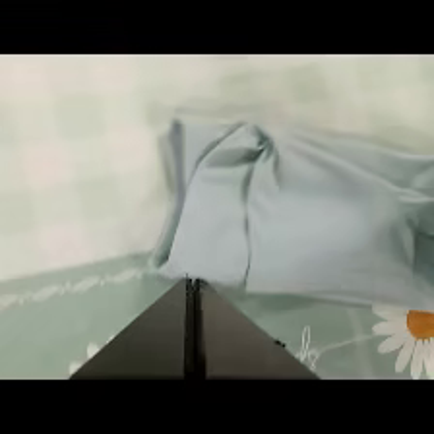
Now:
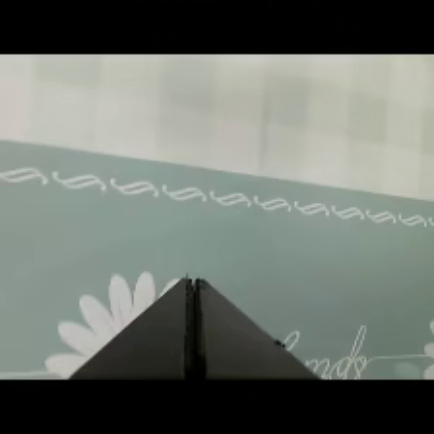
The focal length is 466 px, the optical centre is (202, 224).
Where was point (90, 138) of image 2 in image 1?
[36, 272]
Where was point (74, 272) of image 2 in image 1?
[54, 367]
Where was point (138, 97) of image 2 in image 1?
[61, 230]
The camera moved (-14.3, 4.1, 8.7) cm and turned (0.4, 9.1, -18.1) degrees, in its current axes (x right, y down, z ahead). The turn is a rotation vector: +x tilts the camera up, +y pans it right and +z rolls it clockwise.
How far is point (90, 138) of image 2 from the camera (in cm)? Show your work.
Same point in image 1: (36, 272)
Lens distortion: small
Corrected for the turn = (36, 272) rotated by (-0.4, -9.1, 18.1) degrees = (-60, 209)
Parallax in x = -60 - 90 = -150 px
Pixels from centre = -60 - 202 = -262 px
Depth = (focal length · move right - pixels from centre · move ahead) / parallax = (466 · (-14.3) - (-262) · 8.7) / (-150) = (-6663.8 - (-2279.4)) / (-150) = -4384.4 / (-150) = 29.2 cm
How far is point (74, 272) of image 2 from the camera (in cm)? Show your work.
Same point in image 1: (54, 367)
Lens distortion: small
Corrected for the turn = (54, 367) rotated by (-0.4, -9.1, 18.1) degrees = (-74, 312)
Parallax in x = -74 - 74 = -148 px
Pixels from centre = -74 - 202 = -276 px
Depth = (focal length · move right - pixels from centre · move ahead) / parallax = (466 · (-14.3) - (-276) · 8.7) / (-148) = (-6663.8 - (-2401.2)) / (-148) = -4262.6 / (-148) = 28.8 cm
